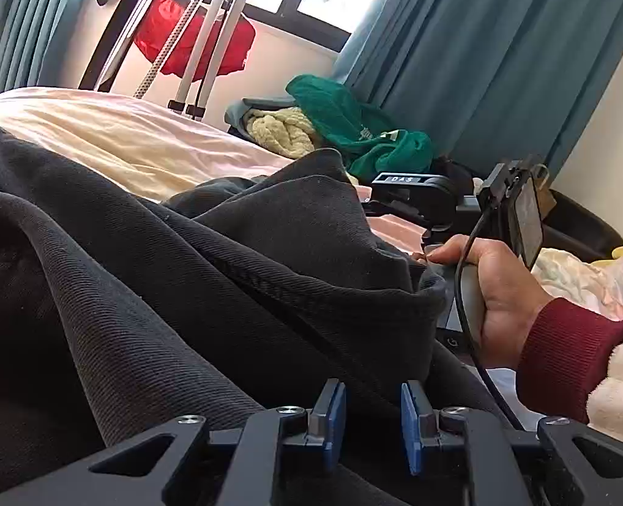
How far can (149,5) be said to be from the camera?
1.106 m

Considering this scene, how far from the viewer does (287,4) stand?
5.649ft

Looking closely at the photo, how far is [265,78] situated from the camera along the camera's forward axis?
1.789 m

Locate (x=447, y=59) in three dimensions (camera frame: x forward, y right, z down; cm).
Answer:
(176.7, 55.1, -83.7)

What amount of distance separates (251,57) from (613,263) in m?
1.555

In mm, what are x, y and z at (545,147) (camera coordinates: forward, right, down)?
(2084, 1179, -561)

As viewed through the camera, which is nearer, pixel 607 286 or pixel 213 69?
pixel 607 286

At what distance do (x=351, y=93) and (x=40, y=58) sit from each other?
1251mm

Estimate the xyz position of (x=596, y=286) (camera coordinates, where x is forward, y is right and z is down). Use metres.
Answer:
(0.961, 0.693, 0.074)

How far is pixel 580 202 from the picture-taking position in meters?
1.984

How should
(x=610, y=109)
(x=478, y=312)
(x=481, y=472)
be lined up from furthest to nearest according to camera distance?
(x=610, y=109)
(x=478, y=312)
(x=481, y=472)

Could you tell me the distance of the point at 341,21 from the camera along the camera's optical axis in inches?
70.91

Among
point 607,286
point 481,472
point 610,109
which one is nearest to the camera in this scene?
point 481,472

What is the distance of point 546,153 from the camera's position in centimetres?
210.3

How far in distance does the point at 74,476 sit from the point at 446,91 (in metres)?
2.010

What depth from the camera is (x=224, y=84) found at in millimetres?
1748

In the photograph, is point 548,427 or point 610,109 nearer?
point 548,427

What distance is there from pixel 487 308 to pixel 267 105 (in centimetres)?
139.7

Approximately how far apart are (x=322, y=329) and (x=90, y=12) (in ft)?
5.992

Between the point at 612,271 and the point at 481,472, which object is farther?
the point at 612,271

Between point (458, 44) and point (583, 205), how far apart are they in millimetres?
1000

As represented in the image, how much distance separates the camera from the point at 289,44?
1.760 meters

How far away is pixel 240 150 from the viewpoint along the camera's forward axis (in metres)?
0.655
